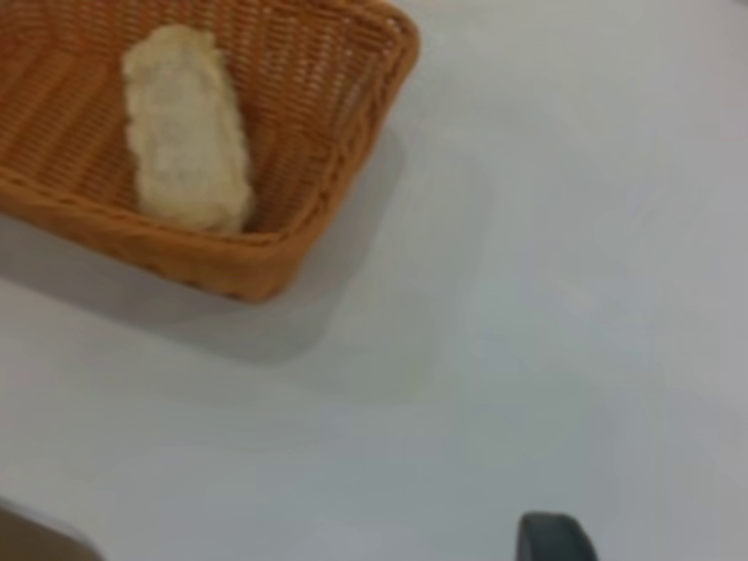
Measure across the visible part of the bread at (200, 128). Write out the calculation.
Physical size ≈ 6.3 cm
Endpoints: (127, 143), (241, 121)
Apparent size = √((241 - 127)² + (143 - 121)²) = 116 px
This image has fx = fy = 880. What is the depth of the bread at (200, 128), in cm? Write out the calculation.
Distance from the camera = focal length × physical size / apparent size = 880 × 6.3 / 116 = 47.8 cm
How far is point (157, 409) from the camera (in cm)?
45.3
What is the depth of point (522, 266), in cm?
52.1
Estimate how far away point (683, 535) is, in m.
0.443
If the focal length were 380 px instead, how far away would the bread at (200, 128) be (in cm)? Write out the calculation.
Distance from the camera = focal length × physical size / apparent size = 380 × 6.3 / 116 = 20.6 cm
